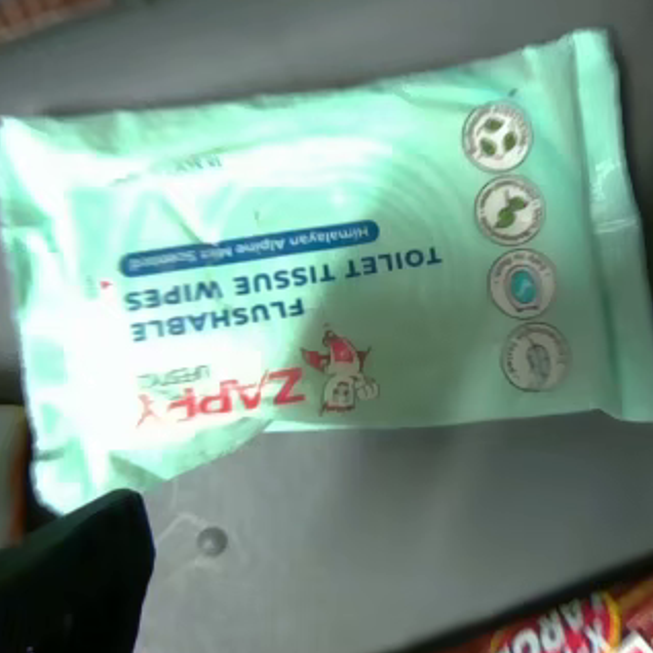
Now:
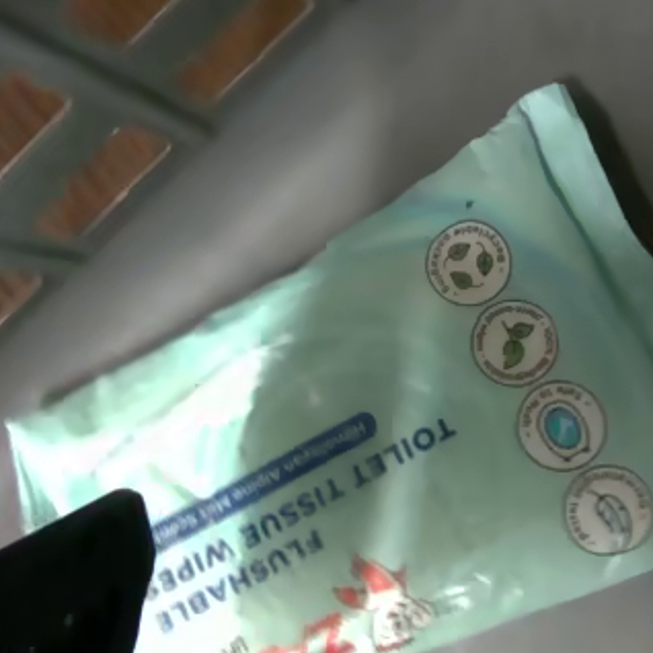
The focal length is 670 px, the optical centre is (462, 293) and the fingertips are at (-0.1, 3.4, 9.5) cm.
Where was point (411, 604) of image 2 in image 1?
[362, 380]
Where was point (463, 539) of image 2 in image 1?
[421, 343]
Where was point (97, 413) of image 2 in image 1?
[119, 139]
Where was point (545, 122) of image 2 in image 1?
[586, 57]
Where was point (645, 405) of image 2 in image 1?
[586, 292]
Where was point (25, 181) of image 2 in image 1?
out of view
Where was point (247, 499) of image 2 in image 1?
[248, 255]
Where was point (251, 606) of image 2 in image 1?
[224, 342]
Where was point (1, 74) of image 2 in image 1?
out of view
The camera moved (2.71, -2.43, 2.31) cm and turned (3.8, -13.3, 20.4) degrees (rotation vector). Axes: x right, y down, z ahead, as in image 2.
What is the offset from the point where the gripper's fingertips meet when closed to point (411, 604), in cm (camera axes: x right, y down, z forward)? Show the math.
Match in image 1: (362, 380)
Lens distortion: small
With the camera's turn undone = (362, 380) rotated by (-3.8, 13.3, -20.4) degrees = (560, 427)
Disparity in y = 427 − 604 = -177 px
Pixels from centre = 427 − 293 = 134 px
Depth = (focal length × move down − pixels from centre × move ahead) / disparity = (670 × (-2.43) − 134 × 2.31) / (-177) = (-1628.1 − 309.54) / (-177) = -1937.64 / (-177) = 10.9 cm
Right of the camera = (x − centre x) × depth / focal length = (411 − 462) × 10.9 / 670 = -0.8 cm
Down from the camera = (y − centre y) × depth / focal length = (604 − 293) × 10.9 / 670 = 5.1 cm
Offset = (right, down, depth) − fingertips = (-0.8, 5.1, 10.9) − (-0.1, 3.4, 9.5) = (-0.7, 1.7, 1.4) cm
If I closed now, would that point be between the fingertips? no
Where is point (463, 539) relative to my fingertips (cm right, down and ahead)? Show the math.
Match in image 1: (421, 343)
Lens distortion: small
With the camera's turn undone = (421, 343) rotated by (-3.8, 13.3, -20.4) degrees = (603, 372)
Disparity in y = 372 − 539 = -167 px
Pixels from centre = 372 − 293 = 79 px
Depth = (focal length × move down − pixels from centre × move ahead) / disparity = (670 × (-2.43) − 79 × 2.31) / (-167) = (-1628.1 − 182.49) / (-167) = -1810.59 / (-167) = 10.8 cm
Right of the camera = (x − centre x) × depth / focal length = (463 − 462) × 10.8 / 670 = 0.0 cm
Down from the camera = (y − centre y) × depth / focal length = (539 − 293) × 10.8 / 670 = 4.0 cm
Offset = (right, down, depth) − fingertips = (0.0, 4.0, 10.8) − (-0.1, 3.4, 9.5) = (0.1, 0.6, 1.3) cm
If I closed now, would that point be between the fingertips? maybe
